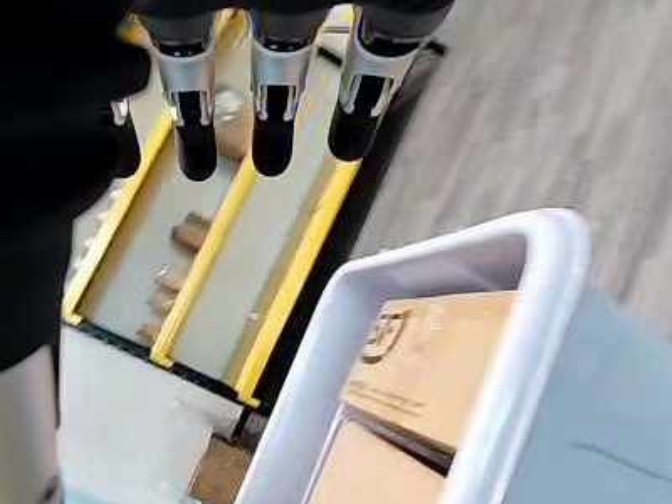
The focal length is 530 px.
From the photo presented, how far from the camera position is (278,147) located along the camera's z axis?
0.631ft

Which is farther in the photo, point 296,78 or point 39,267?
point 296,78

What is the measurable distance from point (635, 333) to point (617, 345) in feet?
0.055

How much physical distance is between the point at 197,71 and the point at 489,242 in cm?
21.4

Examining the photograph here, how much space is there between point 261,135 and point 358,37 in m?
0.063

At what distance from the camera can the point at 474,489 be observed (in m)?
0.231

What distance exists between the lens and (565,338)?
9.93 inches

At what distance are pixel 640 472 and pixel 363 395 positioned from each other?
6.87 inches

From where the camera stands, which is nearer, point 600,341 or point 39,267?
point 39,267

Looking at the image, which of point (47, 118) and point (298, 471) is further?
point (298, 471)

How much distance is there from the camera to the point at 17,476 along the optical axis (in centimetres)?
6.6

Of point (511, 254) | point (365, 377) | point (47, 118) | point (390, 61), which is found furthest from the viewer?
point (365, 377)

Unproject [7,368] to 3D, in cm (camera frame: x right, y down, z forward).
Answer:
(-4.0, 1.4, 5.9)

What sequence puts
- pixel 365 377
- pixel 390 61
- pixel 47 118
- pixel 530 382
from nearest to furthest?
pixel 47 118 < pixel 390 61 < pixel 530 382 < pixel 365 377

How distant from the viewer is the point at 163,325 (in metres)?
1.659

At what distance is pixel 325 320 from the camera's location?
508 mm

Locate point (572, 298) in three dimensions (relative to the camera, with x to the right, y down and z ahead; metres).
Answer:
(0.100, 0.020, 0.253)

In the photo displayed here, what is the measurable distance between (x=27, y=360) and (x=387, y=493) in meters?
0.350

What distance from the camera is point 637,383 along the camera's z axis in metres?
0.286

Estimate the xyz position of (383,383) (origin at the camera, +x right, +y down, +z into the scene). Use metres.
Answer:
(0.033, 0.095, 0.392)

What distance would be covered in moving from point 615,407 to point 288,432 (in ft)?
0.987

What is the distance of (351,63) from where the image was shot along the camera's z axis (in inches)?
5.79

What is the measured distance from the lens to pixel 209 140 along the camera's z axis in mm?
186
